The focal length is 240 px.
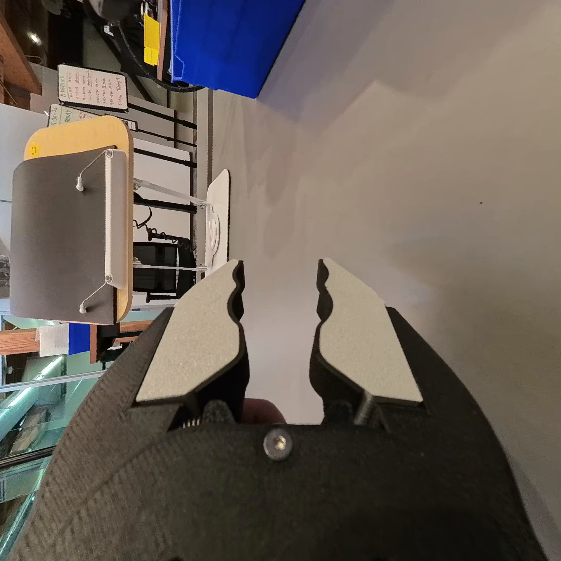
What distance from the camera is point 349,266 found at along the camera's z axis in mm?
172

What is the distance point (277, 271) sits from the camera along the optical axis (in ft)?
0.873

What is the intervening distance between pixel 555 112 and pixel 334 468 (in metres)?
0.139

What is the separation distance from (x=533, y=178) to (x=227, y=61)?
30.7 centimetres

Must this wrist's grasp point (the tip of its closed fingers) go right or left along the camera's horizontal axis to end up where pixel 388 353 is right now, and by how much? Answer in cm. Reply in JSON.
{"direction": "right", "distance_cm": 3.3}

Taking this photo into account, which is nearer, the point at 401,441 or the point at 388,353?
the point at 401,441

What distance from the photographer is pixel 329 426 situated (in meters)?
0.052

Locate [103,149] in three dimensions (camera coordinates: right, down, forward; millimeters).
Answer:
(-285, -211, 379)

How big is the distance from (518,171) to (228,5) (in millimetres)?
275

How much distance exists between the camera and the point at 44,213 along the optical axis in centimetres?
42.3

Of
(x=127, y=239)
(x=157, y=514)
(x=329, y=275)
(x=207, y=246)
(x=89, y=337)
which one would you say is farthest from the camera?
(x=89, y=337)

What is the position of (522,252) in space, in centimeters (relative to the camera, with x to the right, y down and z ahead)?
(9.6, -1.1, 9.4)

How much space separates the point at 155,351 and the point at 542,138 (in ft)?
0.518

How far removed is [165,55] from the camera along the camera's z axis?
6.249ft

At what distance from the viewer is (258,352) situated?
0.313 m

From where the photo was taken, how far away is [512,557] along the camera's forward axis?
3.8 centimetres

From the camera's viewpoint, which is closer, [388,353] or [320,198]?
[388,353]

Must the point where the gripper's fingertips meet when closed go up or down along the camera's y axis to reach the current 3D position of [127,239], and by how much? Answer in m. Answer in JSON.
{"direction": "up", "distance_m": 0.055}

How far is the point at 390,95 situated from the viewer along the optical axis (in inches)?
5.64

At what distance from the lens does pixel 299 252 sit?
0.753ft

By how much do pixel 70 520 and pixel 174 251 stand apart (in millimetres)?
2451

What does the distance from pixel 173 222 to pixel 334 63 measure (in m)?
4.780

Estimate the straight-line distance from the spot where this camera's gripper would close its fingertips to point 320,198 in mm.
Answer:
90

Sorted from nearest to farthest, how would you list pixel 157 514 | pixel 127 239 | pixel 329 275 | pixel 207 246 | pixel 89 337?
1. pixel 157 514
2. pixel 329 275
3. pixel 127 239
4. pixel 207 246
5. pixel 89 337

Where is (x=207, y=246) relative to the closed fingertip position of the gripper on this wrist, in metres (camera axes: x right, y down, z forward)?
(-0.172, -0.069, 0.410)

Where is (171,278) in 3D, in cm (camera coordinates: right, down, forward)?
(-103.6, -2.1, 222.9)

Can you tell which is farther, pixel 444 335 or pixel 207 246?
pixel 207 246
